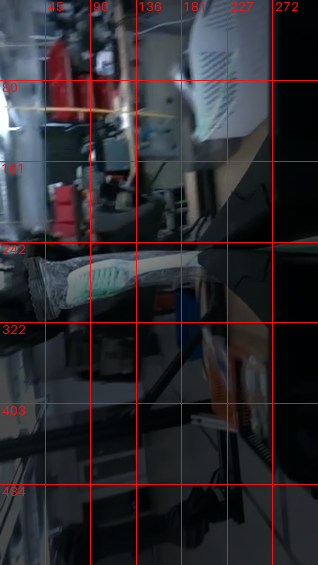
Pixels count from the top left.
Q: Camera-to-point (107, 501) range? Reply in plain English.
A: Approximately 481.3 centimetres.
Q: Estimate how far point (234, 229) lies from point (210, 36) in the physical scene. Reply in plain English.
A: Approximately 58.1 centimetres.
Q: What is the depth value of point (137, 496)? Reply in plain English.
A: I'd say 487.8 centimetres.
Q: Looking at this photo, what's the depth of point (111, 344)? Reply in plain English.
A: It's 22.7 centimetres away.
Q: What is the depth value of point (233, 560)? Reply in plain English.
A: Maybe 288.0 centimetres.
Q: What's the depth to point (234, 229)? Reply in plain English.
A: Estimated at 7.4 centimetres.
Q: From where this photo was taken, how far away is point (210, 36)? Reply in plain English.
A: Somewhere near 48.4 centimetres.
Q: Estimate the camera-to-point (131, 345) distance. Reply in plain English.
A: Estimated at 23.2 centimetres.
